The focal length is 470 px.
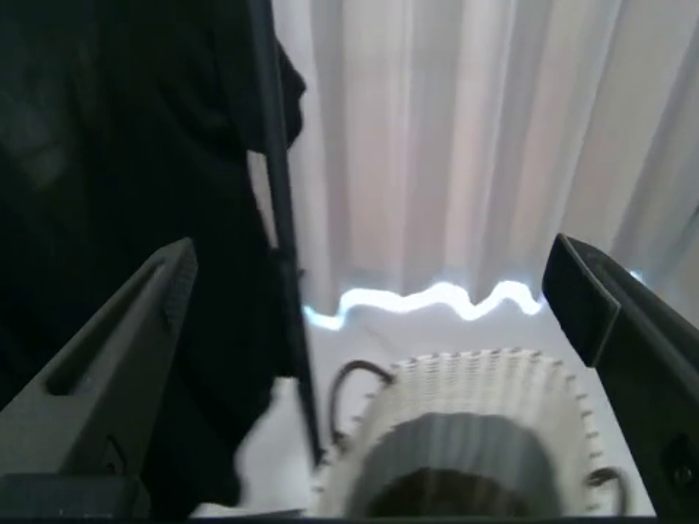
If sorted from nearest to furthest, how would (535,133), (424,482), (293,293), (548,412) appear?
(293,293), (548,412), (424,482), (535,133)

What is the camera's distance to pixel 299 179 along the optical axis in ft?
3.75

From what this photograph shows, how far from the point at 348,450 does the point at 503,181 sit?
81.9cm

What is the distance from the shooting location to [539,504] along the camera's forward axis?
71.8 cm

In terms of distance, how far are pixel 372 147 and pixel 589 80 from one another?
1.665ft

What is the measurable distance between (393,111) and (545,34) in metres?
0.35

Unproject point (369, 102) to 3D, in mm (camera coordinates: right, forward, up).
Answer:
(42, 1029, 352)

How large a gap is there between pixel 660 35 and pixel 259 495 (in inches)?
51.11

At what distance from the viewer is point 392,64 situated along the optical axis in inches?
38.71

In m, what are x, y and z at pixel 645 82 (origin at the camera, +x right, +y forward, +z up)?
(0.675, 1.069, 0.411)

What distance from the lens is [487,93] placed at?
1047 mm

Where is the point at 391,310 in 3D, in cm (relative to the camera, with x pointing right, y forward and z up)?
(12.1, 140.0, -14.3)

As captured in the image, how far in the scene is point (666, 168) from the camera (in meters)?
1.21

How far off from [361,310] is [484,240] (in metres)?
0.41

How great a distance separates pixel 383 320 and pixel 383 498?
55.4 centimetres

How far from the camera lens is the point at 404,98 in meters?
1.03

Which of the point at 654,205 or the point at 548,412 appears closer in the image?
the point at 548,412

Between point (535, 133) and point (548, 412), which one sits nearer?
point (548, 412)

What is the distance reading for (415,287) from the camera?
141.8cm

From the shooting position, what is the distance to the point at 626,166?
1.22 metres

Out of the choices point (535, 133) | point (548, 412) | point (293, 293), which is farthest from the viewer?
point (535, 133)

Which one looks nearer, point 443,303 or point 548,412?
point 548,412

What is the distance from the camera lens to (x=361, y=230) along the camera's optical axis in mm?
1255
